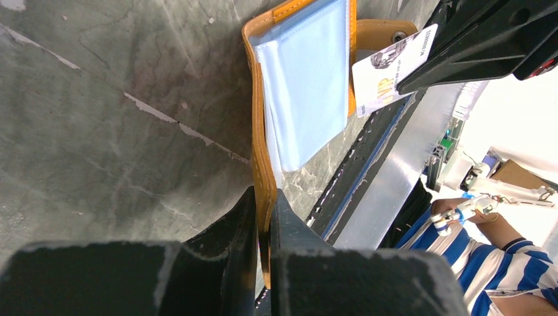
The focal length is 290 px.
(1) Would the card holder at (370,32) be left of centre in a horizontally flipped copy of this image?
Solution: yes
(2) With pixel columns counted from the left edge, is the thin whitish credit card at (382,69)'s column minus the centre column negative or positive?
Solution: positive
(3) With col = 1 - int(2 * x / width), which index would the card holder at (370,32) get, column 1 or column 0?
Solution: column 0
